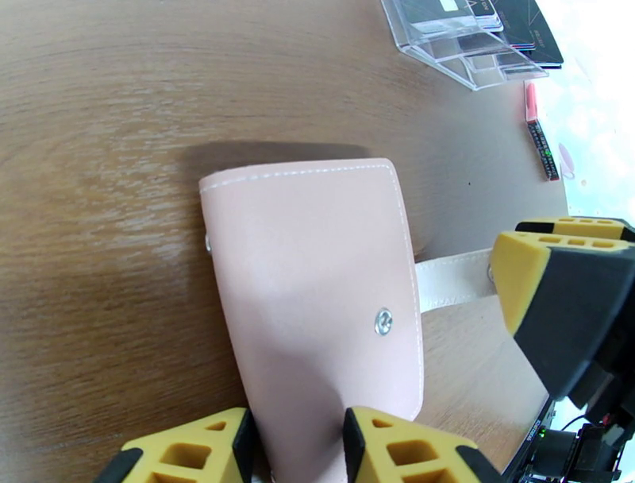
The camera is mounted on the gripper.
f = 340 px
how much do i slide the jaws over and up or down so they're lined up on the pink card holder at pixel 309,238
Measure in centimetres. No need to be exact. 0 centimeters left, 5 centimeters up
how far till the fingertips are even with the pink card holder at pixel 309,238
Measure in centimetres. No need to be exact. 2 centimeters
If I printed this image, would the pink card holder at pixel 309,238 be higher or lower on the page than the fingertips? higher
